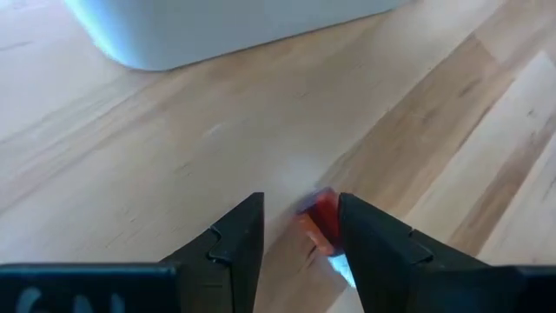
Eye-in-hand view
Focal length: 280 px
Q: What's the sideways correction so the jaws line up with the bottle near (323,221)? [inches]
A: The off-center distance of the bottle near (323,221) from the gripper centerline is 0.3 in right.
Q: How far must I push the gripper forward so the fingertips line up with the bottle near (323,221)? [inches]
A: The forward distance from the fingertips along the gripper's pointing direction to the bottle near (323,221) is 0.2 in.
